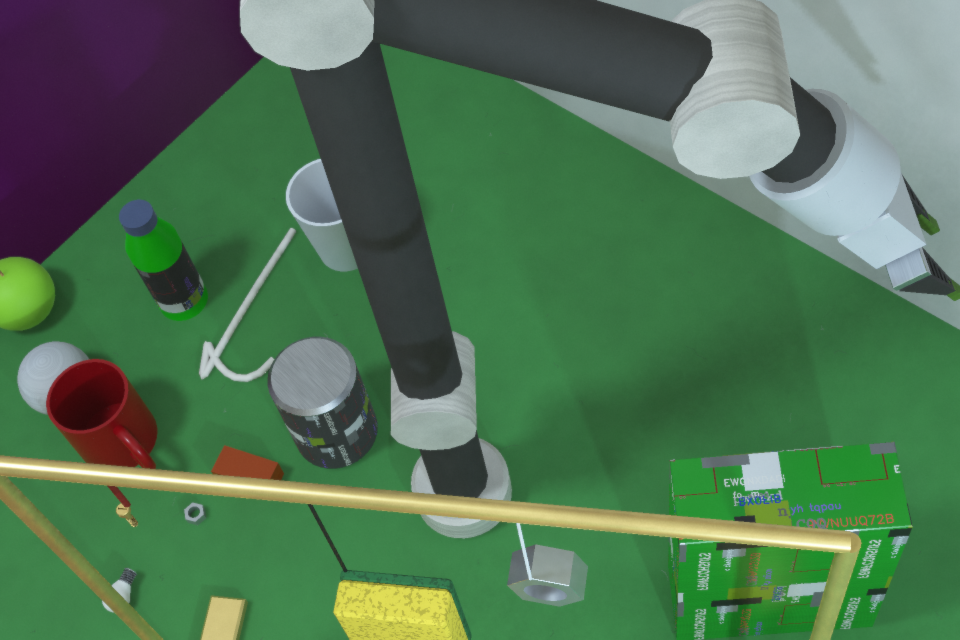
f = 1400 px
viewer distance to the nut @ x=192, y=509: 4.0 ft
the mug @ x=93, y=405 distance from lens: 4.1 ft
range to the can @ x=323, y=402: 3.7 ft
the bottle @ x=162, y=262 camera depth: 4.1 ft
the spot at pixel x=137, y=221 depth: 4.0 ft
